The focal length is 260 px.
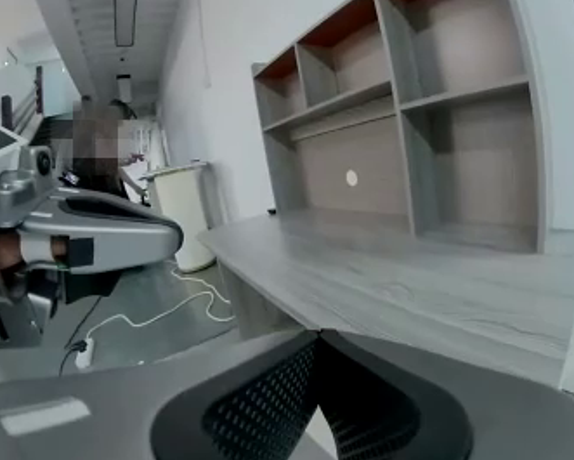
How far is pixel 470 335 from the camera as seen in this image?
21.9cm

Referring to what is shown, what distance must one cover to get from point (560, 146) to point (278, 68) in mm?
880

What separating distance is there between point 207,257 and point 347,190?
133.8cm

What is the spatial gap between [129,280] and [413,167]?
2.146 m

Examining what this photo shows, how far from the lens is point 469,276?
0.317 metres

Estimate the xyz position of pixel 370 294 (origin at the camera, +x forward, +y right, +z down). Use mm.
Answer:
(353, 115, 92)

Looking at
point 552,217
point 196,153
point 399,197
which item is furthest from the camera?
point 196,153

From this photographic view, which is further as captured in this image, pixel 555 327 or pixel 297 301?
pixel 297 301

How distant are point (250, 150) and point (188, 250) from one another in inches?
34.84

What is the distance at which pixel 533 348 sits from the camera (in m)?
0.171

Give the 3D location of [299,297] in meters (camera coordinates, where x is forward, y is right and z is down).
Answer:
(0.395, 0.017, 0.103)

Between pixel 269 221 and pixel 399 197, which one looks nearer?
pixel 399 197

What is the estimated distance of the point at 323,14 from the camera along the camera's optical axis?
67.9 centimetres

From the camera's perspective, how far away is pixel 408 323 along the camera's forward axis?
27.1 cm

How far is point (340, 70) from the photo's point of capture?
0.704 meters

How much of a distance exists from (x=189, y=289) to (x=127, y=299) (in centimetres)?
44.6

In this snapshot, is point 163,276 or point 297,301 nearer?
point 297,301

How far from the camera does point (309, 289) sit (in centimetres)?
41.2

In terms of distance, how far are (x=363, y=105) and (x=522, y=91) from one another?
426 millimetres

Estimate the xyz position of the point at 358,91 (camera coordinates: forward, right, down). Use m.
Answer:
(0.525, 0.155, -0.313)

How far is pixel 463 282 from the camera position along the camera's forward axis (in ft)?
1.016

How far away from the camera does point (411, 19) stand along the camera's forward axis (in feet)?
1.476

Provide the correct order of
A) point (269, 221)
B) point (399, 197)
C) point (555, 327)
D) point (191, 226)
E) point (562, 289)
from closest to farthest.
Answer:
1. point (555, 327)
2. point (562, 289)
3. point (399, 197)
4. point (269, 221)
5. point (191, 226)
